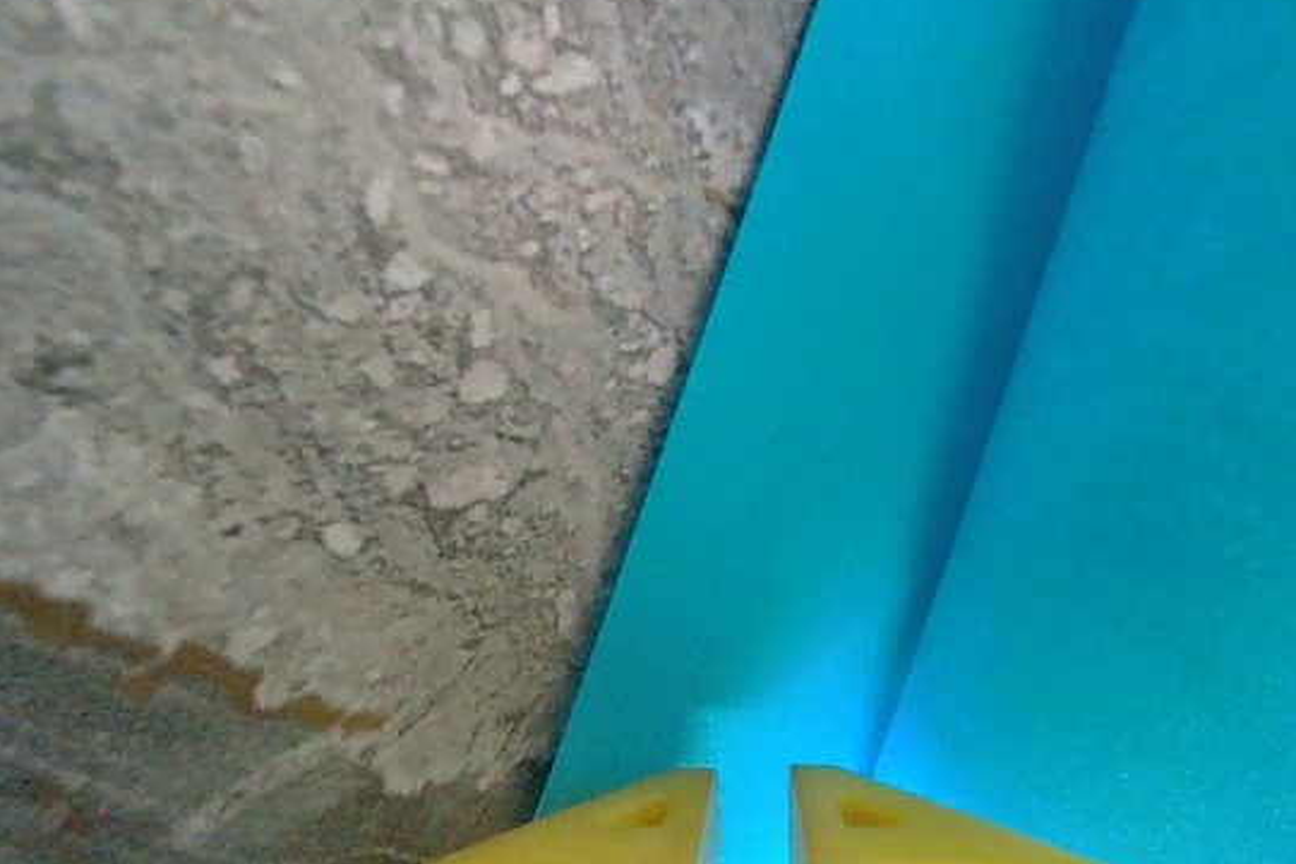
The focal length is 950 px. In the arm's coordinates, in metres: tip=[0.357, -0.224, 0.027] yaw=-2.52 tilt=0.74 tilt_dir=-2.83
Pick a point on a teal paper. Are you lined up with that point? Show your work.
Teal paper: at (1126, 692)
Spot straight below the gripper: (706, 774)
Offset right in the image ~ 0.034 m
Offset up in the image ~ 0.008 m
Image right, in the arm's axes = (cos(yaw), sin(yaw)) = (cos(-2.52), sin(-2.52)) = (-0.813, -0.582)
Image up, in the arm's axes = (-sin(yaw), cos(yaw)) = (0.582, -0.813)
Move = offset right * image right + offset up * image up = 0.034 * (-0.813, -0.582) + 0.008 * (0.582, -0.813) = (-0.023, -0.026) m
New position = tip + move = (0.357, -0.224) + (-0.023, -0.026) = (0.334, -0.250) m
Length of the move = sqrt((-0.023)**2 + (-0.026)**2) = 0.035 m
Lined up (within 0.02 m)? 0.035 >= 0.02, so no
